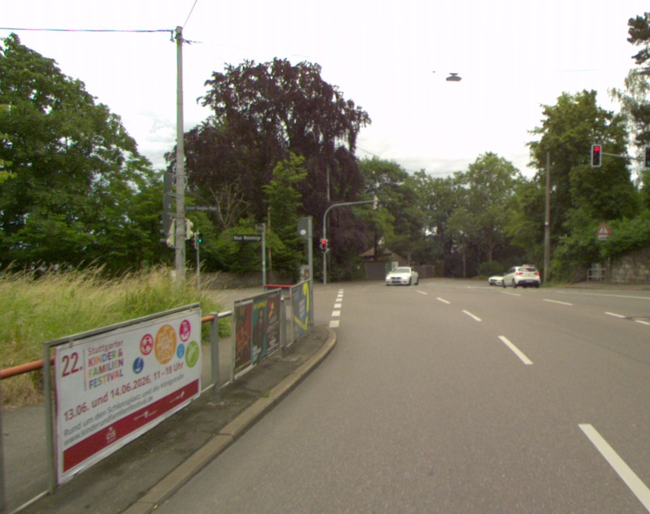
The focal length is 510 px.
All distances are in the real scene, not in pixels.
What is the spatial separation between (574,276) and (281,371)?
28862 millimetres

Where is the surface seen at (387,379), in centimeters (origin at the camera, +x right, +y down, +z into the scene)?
(98, 183, 752)

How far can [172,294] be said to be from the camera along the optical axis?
12568mm

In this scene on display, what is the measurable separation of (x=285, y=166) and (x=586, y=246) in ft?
72.2

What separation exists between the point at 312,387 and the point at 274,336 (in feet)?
3.00

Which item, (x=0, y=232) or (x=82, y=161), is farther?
(x=82, y=161)

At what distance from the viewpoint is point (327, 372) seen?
8427 millimetres

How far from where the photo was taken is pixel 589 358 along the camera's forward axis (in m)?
7.82

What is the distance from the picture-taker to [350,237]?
39.2m

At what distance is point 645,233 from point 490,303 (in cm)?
1078

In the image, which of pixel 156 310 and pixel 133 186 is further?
pixel 133 186

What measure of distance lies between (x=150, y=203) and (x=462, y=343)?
23.2 meters

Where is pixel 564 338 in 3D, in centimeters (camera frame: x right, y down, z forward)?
(514, 176, 996)

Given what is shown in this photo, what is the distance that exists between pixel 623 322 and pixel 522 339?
4094 millimetres

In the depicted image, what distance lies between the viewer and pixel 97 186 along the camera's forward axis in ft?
101

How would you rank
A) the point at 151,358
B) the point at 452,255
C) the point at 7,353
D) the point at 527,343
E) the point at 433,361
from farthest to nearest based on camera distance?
the point at 452,255
the point at 527,343
the point at 433,361
the point at 7,353
the point at 151,358

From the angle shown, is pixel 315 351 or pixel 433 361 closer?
pixel 433 361

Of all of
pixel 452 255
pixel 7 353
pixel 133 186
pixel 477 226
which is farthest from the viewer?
pixel 452 255

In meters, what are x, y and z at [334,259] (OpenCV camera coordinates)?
(1.18, 0.20, 41.56)

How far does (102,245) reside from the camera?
1157 inches

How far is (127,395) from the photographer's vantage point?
4.28 meters

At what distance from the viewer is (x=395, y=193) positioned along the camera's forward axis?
50.0 metres

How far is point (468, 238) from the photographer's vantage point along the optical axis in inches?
2543
